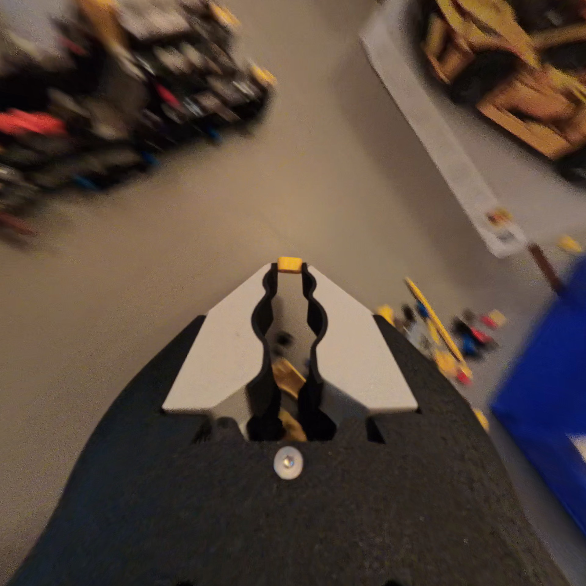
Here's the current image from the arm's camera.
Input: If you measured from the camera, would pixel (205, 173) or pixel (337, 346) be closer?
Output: pixel (337, 346)
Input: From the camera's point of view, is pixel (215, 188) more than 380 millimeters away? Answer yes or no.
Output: No.
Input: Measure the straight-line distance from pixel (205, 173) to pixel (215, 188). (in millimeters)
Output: 13
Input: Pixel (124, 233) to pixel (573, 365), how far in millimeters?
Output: 340
